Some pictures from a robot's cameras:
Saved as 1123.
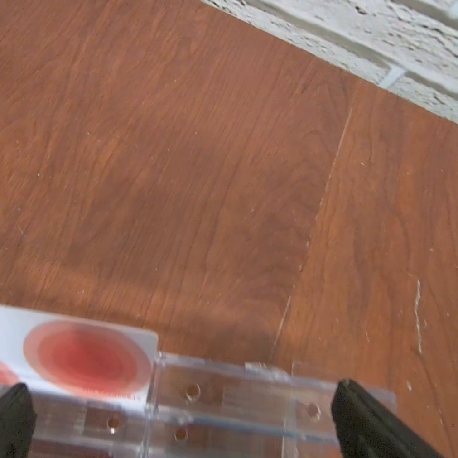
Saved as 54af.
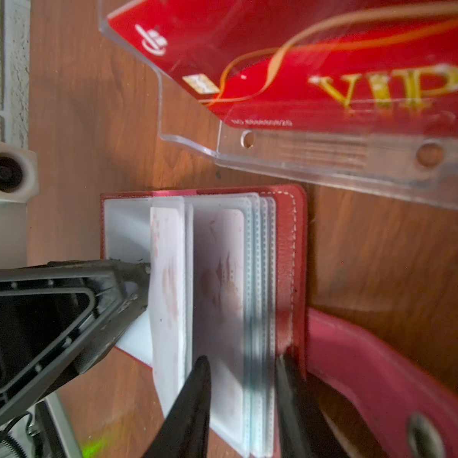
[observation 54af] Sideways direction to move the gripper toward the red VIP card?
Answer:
right
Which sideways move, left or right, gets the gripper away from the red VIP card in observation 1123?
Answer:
right
